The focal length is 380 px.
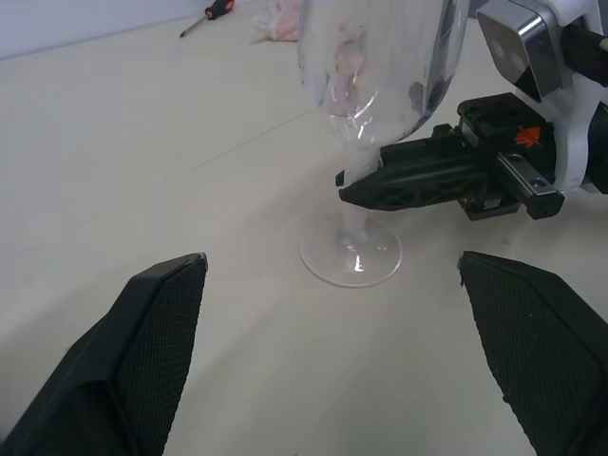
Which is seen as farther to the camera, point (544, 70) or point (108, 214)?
point (108, 214)

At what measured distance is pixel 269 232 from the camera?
0.894ft

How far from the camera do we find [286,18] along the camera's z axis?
61.5cm

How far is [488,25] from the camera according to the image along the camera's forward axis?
0.166 metres

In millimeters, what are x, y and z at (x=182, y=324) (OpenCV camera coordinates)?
(-26, 21, 83)

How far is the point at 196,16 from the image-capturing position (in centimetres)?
67.1

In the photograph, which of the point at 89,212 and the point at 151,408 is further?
the point at 89,212

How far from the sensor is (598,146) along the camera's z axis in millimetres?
175

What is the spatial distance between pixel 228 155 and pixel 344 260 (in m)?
0.163

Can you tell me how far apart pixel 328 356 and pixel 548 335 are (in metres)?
0.148

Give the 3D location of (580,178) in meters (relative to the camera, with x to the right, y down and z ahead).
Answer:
(0.139, -0.027, 0.182)

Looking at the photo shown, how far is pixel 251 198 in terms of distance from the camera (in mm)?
300

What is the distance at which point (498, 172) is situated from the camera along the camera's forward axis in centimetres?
18.1

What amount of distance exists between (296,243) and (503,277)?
0.614 ft

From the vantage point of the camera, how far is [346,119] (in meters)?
0.164

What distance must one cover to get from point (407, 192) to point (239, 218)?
0.440 feet

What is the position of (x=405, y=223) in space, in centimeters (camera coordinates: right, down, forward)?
(7.8, -0.6, 27.6)

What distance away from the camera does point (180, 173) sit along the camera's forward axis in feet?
1.074

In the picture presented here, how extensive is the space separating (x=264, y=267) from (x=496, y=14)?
184 mm

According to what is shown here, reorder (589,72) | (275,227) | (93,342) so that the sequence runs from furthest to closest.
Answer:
1. (275,227)
2. (589,72)
3. (93,342)

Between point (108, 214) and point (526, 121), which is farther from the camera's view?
point (108, 214)

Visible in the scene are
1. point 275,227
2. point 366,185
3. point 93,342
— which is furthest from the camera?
point 275,227

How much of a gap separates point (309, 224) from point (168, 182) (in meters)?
0.130
